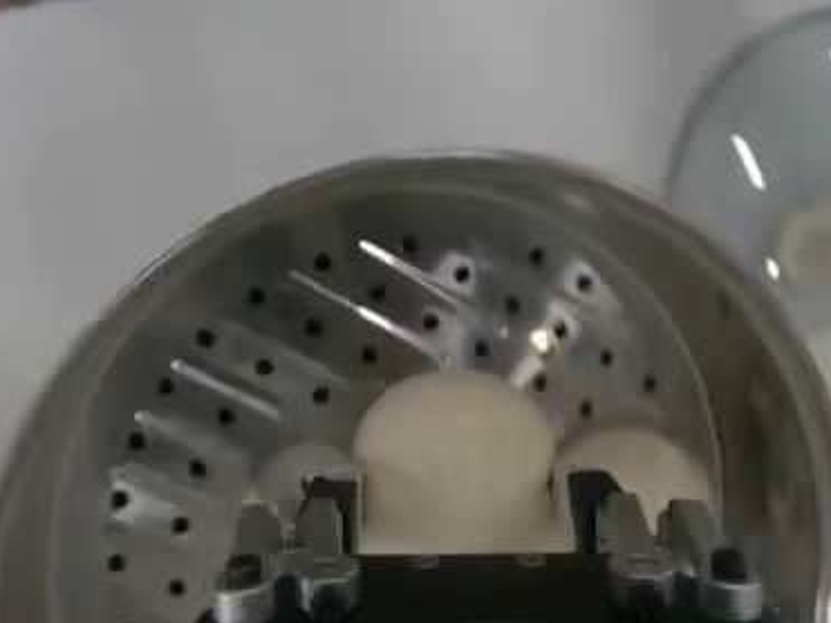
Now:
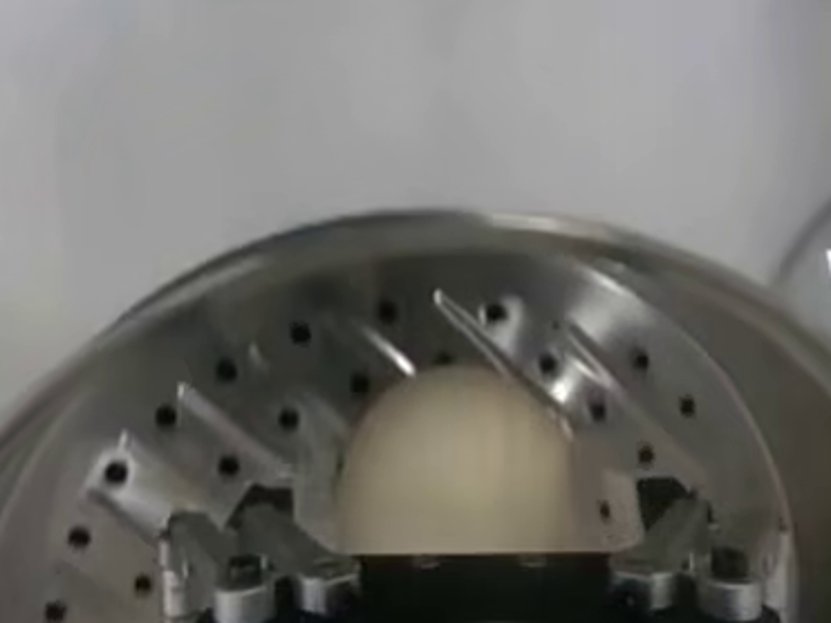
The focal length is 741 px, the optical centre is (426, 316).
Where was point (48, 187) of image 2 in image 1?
[20, 242]
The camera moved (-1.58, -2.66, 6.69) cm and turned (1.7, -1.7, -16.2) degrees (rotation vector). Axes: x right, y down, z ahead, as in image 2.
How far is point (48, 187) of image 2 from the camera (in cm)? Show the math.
In image 1: (20, 242)
Lens distortion: small
Corrected for the turn = (20, 242) rotated by (-1.7, 1.7, 16.2) degrees = (82, 160)
Parallax in x = 82 - 48 = 34 px
Pixels from centre = 82 - 426 = -344 px
Depth = (focal length × move right - pixels from centre × move ahead) / parallax = (741 × (-1.58) - (-344) × 6.69) / 34 = (-1170.78 - (-2301.36)) / 34 = 1130.58 / 34 = 33.3 cm
